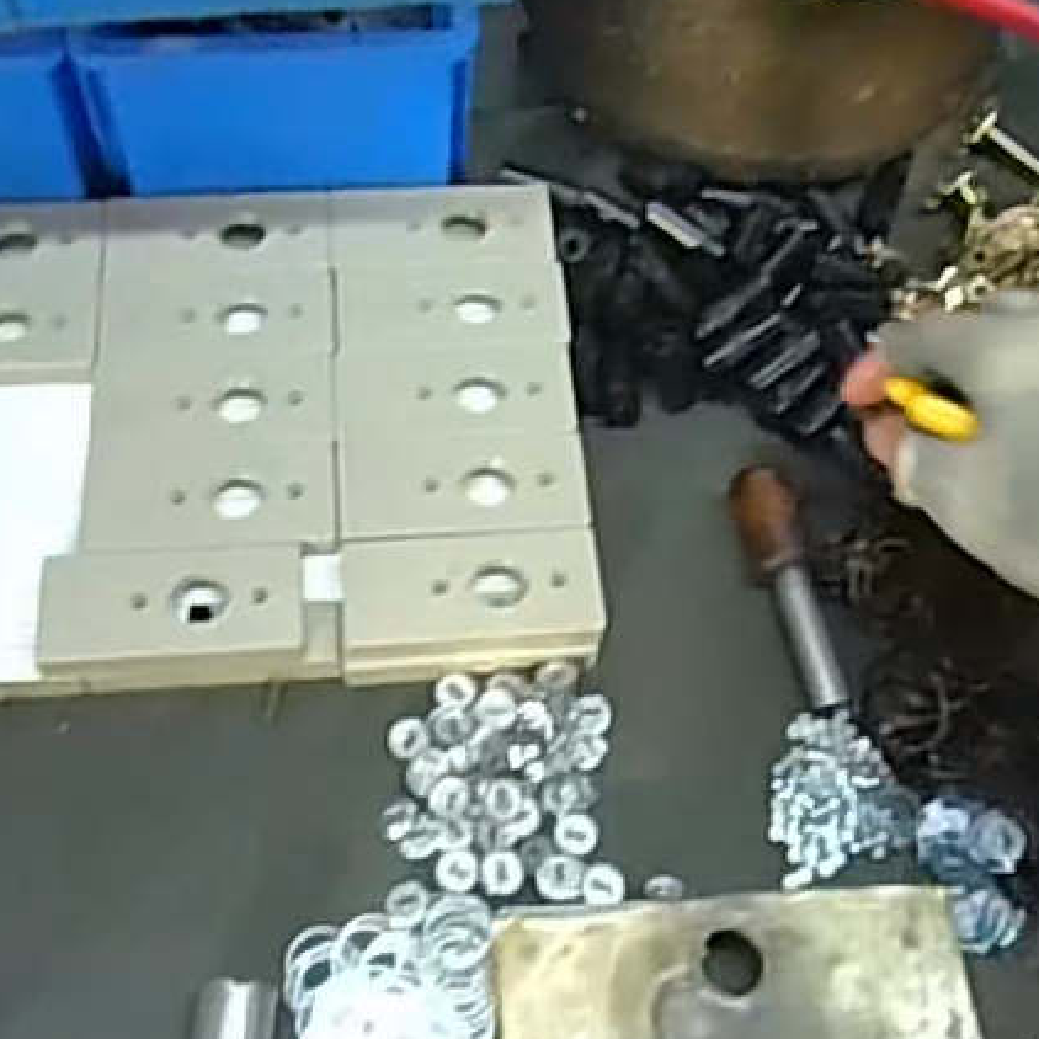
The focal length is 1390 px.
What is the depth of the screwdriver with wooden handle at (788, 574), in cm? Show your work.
Edge pixels: (749, 466), (833, 714)
Real span ≈ 9.9 cm
Span in pixels = √((833 − 749)² + (714 − 466)²) = 262 px
Depth = focal length × real span ÷ span in pixels = 1390 × 9.9 ÷ 262 = 52.5 cm
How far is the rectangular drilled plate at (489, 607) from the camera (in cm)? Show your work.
Edge pixels: (340, 615), (603, 595)
Real span ≈ 9.6 cm
Span in pixels = √((603 − 340)² + (615 − 595)²) = 264 px
Depth = focal length × real span ÷ span in pixels = 1390 × 9.6 ÷ 264 = 50.5 cm
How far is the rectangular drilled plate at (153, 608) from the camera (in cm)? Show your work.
Edge pixels: (37, 621), (304, 613)
Real span ≈ 9.6 cm
Span in pixels = √((304 − 37)² + (621 − 613)²) = 267 px
Depth = focal length × real span ÷ span in pixels = 1390 × 9.6 ÷ 267 = 50.0 cm
